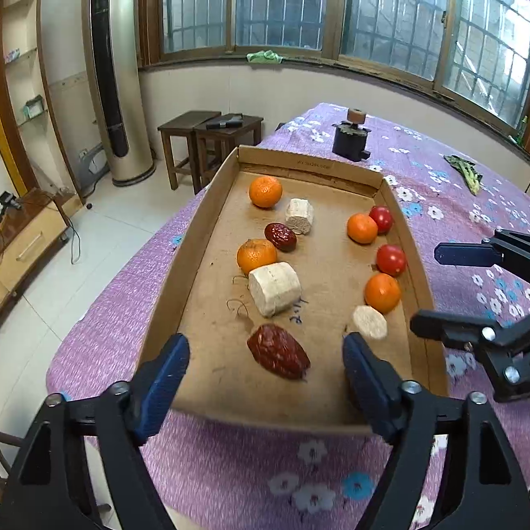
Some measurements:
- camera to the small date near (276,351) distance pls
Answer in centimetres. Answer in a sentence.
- The distance from the camera to the small date near (276,351) is 15.4cm.
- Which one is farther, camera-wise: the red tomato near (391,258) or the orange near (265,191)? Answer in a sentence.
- As for the red tomato near (391,258) and the orange near (265,191), the farther away is the orange.
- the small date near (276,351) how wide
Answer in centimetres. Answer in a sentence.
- The real-world width of the small date near (276,351) is close to 2.7cm.
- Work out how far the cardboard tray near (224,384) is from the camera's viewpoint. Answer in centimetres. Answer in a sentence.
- The distance from the camera to the cardboard tray near (224,384) is 15.9cm.
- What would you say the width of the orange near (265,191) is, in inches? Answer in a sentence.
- The width of the orange near (265,191) is 1.4in.
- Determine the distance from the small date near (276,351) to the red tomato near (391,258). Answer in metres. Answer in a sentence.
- From the small date near (276,351) to the red tomato near (391,258) it is 0.145m.
